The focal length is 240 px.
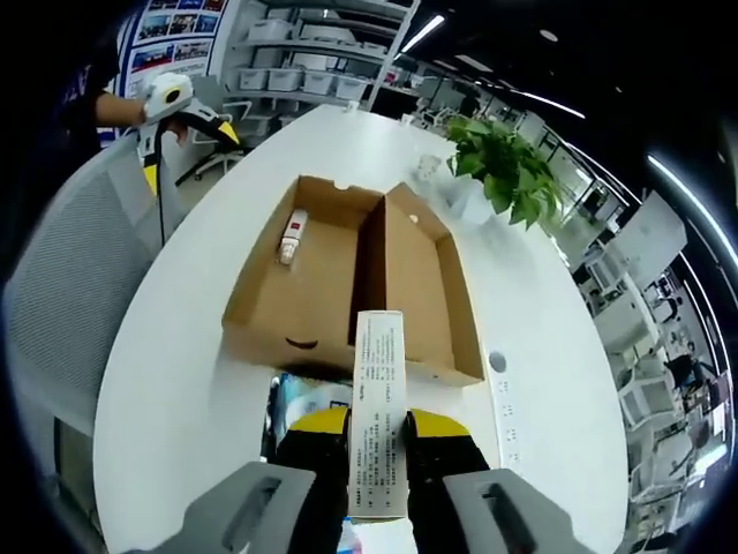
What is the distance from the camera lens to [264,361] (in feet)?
0.79

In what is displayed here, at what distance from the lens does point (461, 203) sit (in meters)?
0.62

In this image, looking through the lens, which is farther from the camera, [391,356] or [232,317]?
[232,317]

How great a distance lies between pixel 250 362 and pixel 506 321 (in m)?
0.45

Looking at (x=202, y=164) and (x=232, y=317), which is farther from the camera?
(x=202, y=164)

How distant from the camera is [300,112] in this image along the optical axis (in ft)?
6.60

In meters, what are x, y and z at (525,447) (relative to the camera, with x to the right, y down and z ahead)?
(0.233, 0.244, 0.287)

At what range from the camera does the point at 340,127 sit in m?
0.87

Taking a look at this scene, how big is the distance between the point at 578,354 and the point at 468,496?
0.67 metres

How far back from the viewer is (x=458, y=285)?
0.39 meters

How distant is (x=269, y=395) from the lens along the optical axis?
0.24 meters

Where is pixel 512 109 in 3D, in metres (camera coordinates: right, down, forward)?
(3.280, -4.666, 4.048)

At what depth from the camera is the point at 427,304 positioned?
33.3 cm

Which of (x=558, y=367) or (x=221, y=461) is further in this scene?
(x=558, y=367)

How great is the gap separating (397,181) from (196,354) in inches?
25.23

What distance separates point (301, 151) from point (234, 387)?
661 millimetres

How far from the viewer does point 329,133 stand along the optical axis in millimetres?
778

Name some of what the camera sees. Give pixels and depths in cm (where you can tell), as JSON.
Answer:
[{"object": "red band", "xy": [294, 226]}, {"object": "white table", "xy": [185, 346], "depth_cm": 22.3}]
